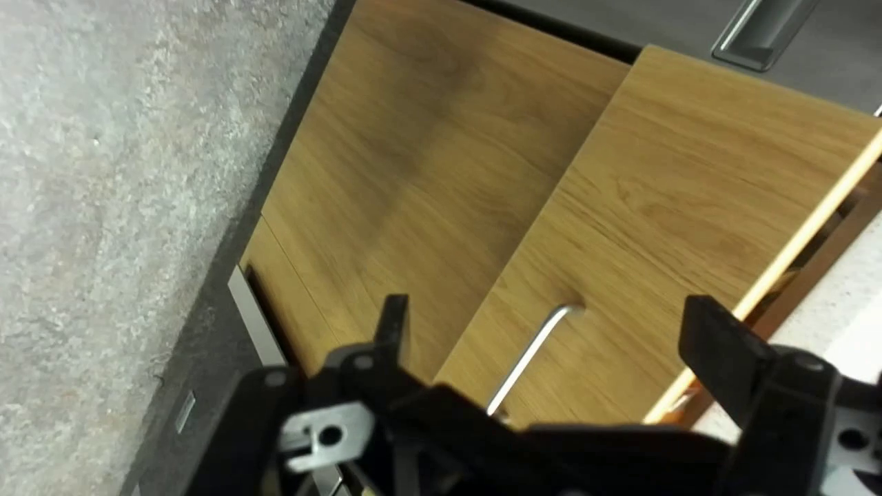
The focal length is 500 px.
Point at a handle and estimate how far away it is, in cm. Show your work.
Position in the image: (565, 308)
Opposite edges: (490, 401), (572, 304)
Span in pixels = √((572 - 490)² + (401 - 304)²) = 127 px
True span ≈ 9.0 cm
Depth = focal length × true span / span in pixels = 500 × 9.0 / 127 = 35.4 cm
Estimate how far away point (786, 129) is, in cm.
27.2
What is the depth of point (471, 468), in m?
0.079
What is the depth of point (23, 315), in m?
0.914
